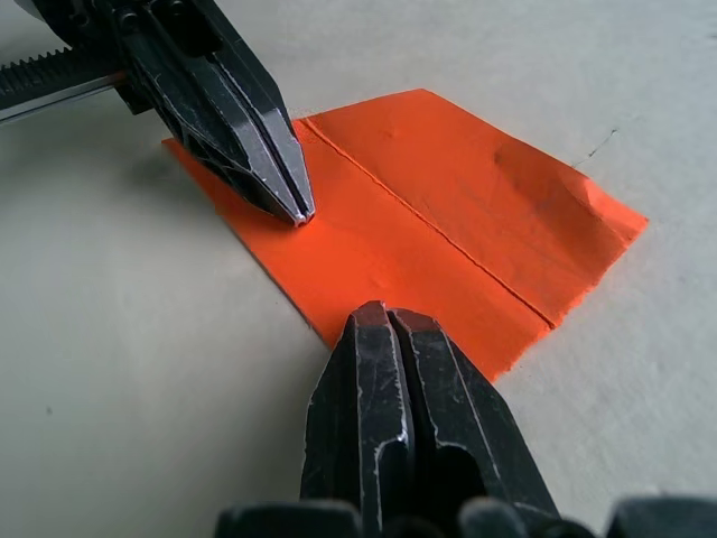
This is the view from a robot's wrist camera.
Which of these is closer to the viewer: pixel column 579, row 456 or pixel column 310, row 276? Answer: Pixel column 579, row 456
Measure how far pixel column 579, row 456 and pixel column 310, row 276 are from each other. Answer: 2.9 in
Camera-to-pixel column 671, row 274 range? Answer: 4.2 in
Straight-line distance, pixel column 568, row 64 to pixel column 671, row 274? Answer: 3.6 in
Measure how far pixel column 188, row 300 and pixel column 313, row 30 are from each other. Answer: 5.5 in
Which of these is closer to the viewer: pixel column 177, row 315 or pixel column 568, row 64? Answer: Pixel column 177, row 315
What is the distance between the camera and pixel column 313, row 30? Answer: 7.7 in
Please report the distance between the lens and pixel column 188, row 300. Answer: 4.6 in
